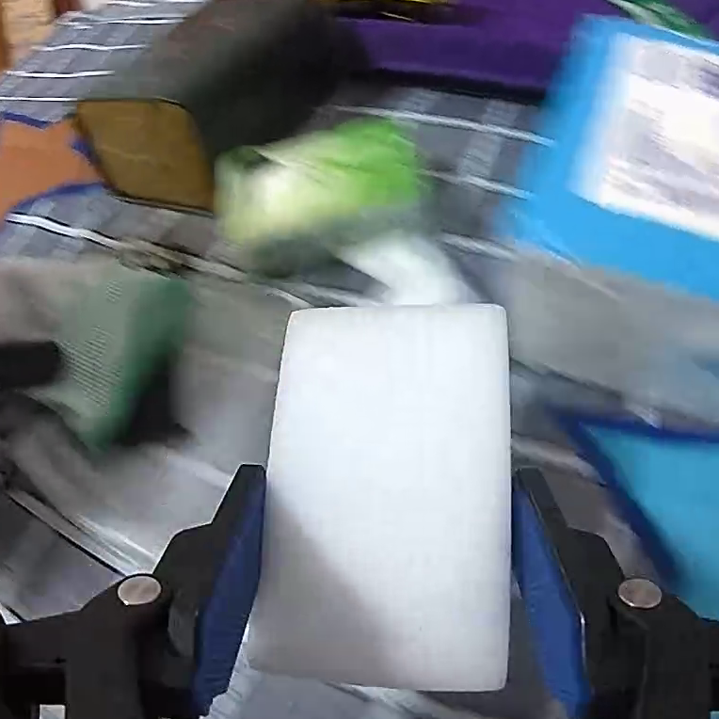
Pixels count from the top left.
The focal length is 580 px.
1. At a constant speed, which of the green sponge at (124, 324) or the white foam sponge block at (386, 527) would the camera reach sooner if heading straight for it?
The white foam sponge block.
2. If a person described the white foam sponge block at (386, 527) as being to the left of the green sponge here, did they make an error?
Yes.
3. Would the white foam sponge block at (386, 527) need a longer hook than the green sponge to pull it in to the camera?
No.
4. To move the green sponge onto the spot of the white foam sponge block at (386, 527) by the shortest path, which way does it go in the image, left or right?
Right.
